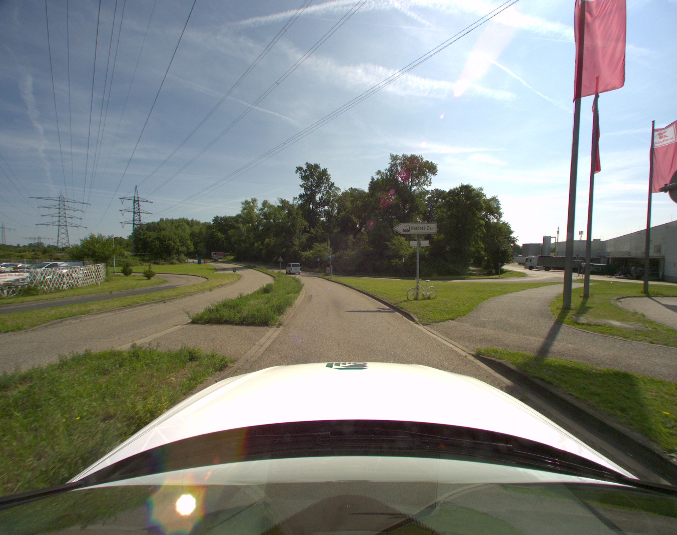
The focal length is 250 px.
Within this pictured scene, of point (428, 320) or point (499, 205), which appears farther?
point (499, 205)

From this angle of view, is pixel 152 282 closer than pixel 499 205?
Yes

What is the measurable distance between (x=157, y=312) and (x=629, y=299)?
2426cm

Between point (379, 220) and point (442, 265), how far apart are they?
14951 mm

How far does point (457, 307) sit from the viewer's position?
32.0ft

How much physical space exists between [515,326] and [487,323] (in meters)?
0.65

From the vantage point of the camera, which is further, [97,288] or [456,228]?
[456,228]

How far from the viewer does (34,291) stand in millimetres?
17169

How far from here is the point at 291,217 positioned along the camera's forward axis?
65.9m

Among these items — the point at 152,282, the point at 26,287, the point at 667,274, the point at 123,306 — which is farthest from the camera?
the point at 667,274

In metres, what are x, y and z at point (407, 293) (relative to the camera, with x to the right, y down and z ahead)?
(4.09, 1.71, 16.19)

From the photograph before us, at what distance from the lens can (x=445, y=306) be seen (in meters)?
10.0

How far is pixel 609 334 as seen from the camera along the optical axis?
18.3 feet

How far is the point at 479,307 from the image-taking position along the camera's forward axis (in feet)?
32.9

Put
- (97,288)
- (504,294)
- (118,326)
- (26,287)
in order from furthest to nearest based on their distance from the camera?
(97,288), (26,287), (504,294), (118,326)

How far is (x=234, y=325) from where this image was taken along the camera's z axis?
701 centimetres

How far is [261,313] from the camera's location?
299 inches

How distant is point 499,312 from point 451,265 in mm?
35056

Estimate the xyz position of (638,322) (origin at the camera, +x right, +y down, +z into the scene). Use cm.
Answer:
(775, 146, 665)

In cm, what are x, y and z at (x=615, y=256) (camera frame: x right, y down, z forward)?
(6961, -247, 6468)

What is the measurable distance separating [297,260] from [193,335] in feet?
196

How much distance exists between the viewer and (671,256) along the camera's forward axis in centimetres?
4267

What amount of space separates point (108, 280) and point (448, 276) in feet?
144
